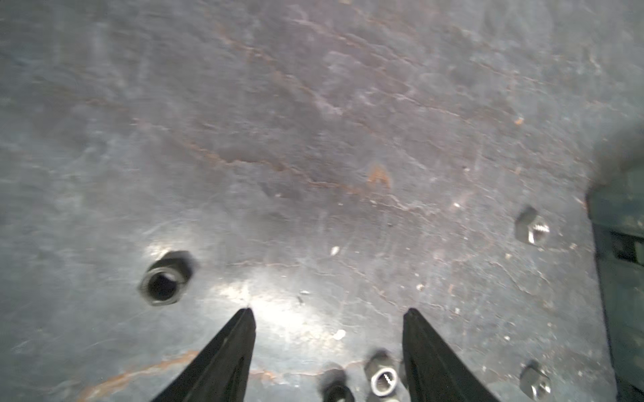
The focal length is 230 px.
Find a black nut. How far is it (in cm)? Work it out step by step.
Location: (163, 281)
Opposite edges: (150, 267), (185, 287)
Apparent span = sqrt((185 - 150)**2 + (287 - 267)**2) = 40 px
Physical span ~ 2.1 cm
Depth = focal length * physical span / apparent span = 230 * 2.1 / 40 = 12.1 cm
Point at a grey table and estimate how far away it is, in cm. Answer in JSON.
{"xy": [314, 121], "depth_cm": 14.7}
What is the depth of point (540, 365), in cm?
23.1
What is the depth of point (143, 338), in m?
0.131
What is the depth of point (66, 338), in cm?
12.1
